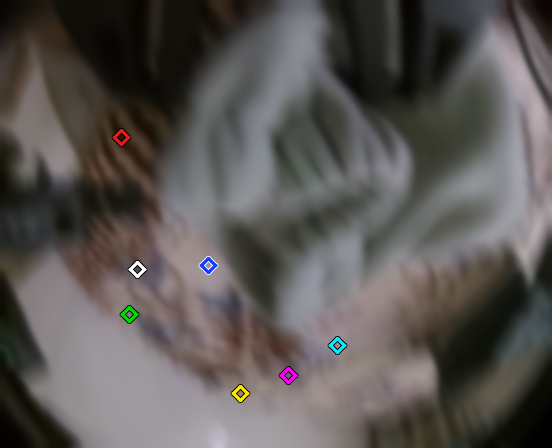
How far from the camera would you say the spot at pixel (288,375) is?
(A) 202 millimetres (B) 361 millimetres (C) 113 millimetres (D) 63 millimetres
B
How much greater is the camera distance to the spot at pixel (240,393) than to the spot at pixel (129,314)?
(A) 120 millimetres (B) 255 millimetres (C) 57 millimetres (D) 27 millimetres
A
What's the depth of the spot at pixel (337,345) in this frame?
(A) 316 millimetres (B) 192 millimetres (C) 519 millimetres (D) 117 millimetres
A
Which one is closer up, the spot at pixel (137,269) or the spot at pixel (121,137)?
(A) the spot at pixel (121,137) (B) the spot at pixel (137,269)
A
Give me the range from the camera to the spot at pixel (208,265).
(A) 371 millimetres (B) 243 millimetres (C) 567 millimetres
B
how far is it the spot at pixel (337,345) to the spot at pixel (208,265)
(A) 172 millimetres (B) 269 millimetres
B
